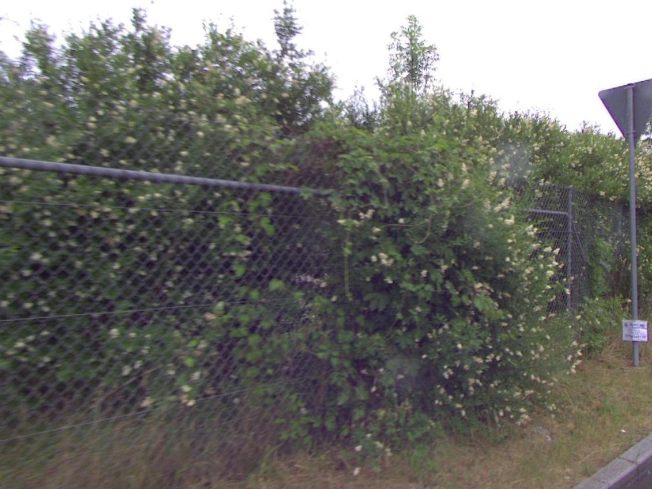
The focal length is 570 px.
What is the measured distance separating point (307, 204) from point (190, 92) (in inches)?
42.8

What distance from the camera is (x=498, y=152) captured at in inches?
239

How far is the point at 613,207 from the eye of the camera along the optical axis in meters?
8.19

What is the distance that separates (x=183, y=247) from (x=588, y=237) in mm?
5530

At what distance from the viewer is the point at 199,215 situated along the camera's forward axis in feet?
11.9

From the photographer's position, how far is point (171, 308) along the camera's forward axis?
3.96 m

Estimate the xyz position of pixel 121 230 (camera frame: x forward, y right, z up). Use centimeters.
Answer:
(367, -128, 8)

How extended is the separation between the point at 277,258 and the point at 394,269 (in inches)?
39.2

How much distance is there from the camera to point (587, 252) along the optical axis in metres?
7.08

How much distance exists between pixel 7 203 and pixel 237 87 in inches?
64.4

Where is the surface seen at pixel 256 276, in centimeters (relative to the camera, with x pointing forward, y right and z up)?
(425, -51, -23)

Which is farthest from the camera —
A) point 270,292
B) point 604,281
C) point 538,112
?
point 604,281

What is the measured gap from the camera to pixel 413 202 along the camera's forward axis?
4007 millimetres

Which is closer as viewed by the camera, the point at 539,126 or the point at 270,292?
the point at 270,292

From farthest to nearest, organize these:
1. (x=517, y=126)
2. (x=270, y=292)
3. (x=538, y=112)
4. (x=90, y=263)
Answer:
1. (x=538, y=112)
2. (x=517, y=126)
3. (x=270, y=292)
4. (x=90, y=263)

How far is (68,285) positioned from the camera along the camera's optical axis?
144 inches

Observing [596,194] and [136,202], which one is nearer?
[136,202]

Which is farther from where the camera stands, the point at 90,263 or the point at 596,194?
the point at 596,194

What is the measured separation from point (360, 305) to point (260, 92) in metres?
1.73

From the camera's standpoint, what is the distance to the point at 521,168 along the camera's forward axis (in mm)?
5755

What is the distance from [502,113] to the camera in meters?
6.61

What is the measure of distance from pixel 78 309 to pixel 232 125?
57.7 inches

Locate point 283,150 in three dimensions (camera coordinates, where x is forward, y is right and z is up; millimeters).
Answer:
(3874, -279, 607)
